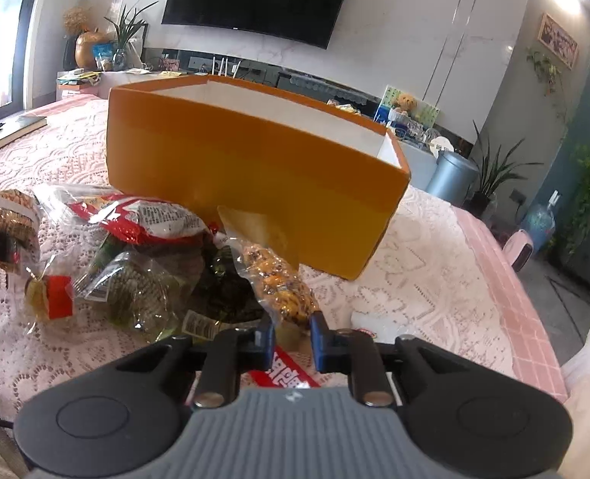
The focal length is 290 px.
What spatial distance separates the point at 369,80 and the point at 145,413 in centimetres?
194.3

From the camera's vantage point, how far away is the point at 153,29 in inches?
59.95

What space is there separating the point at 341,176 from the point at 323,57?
1.749 m

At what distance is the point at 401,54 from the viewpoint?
4.755ft

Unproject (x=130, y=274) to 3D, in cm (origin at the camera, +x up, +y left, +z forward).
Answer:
(-2.1, 10.3, 15.7)

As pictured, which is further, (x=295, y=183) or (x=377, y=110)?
(x=377, y=110)

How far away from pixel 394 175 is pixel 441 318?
159mm

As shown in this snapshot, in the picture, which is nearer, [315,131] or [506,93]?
[315,131]

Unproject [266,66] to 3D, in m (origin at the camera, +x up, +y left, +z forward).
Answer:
(1.151, 0.186, 1.646)

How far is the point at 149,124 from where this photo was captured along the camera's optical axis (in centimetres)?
22.2

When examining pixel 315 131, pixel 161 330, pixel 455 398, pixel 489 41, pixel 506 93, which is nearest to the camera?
pixel 455 398

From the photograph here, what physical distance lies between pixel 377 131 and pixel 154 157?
11.52 inches

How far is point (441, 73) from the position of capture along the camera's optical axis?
57.35 inches

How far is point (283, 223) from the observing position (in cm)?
24.5

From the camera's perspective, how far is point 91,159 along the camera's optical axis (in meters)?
0.313

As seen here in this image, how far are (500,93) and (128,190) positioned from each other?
218.2 centimetres

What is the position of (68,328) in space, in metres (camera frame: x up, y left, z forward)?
(-0.059, 0.154, 0.143)

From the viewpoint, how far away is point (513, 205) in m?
1.818

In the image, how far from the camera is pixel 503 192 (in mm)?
1793

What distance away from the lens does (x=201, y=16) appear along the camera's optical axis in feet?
4.570

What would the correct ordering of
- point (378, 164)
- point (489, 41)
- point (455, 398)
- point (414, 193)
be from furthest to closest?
point (489, 41) > point (414, 193) > point (378, 164) > point (455, 398)

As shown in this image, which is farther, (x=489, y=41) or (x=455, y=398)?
(x=489, y=41)

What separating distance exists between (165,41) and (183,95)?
1.946 m
